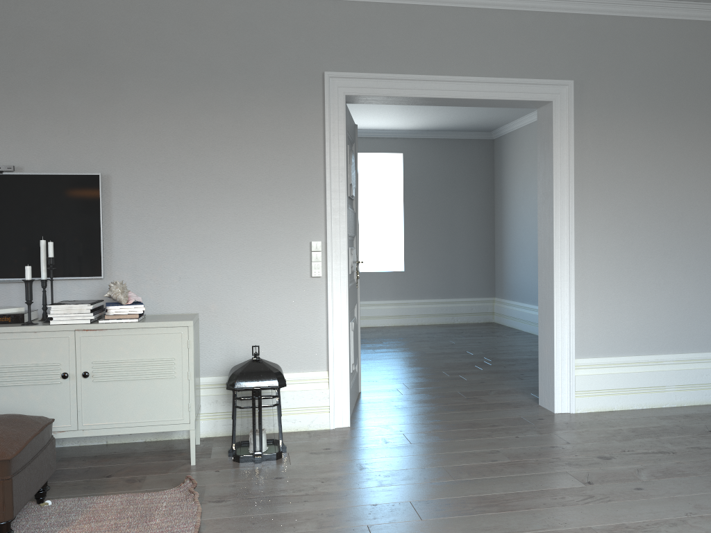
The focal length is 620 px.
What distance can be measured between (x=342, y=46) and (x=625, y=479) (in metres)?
2.88

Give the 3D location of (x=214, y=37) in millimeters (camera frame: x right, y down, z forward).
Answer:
(-840, -1343, 3678)

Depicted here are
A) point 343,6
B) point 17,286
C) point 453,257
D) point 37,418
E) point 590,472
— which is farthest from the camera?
point 453,257

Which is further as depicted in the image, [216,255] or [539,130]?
[539,130]

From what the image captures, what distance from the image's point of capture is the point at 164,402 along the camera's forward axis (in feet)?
10.4

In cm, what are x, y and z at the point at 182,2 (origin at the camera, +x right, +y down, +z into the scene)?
(-102, -154, 364)

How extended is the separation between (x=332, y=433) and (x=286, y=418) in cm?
30

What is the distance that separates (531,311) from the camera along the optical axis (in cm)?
778

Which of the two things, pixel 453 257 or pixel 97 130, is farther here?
pixel 453 257

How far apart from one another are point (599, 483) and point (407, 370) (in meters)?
2.77

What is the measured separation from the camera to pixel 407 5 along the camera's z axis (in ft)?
12.7

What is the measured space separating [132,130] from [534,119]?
541cm

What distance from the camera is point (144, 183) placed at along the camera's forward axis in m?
3.63

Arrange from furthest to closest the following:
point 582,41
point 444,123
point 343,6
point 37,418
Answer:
point 444,123 > point 582,41 > point 343,6 > point 37,418

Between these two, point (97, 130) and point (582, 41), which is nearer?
point (97, 130)

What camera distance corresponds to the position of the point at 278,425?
11.1 ft

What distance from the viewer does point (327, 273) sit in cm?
380

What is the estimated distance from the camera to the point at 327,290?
3.81 metres

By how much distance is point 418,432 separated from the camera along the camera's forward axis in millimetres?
3731

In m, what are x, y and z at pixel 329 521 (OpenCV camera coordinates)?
(-0.11, 1.07, 2.53)

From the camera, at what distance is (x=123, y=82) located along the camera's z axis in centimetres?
359

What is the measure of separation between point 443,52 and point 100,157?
2196 millimetres

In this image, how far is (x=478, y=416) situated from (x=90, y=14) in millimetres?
3414
